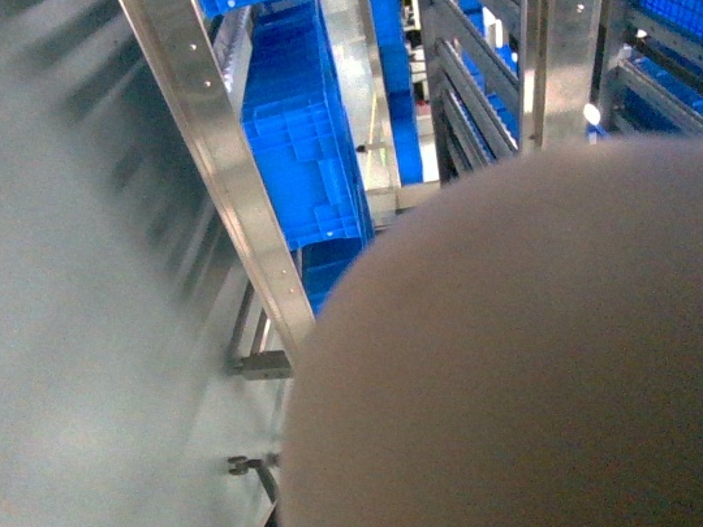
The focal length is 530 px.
The camera is separated from the point at (383, 423) by 70 mm.
The camera depth at the point at (350, 423) is 75 mm.
The camera depth at the point at (638, 279) is 66 mm.
The depth of the point at (555, 289) is 68 mm.
Relative to the camera, the point at (470, 298) sits at a depth of 72 mm.
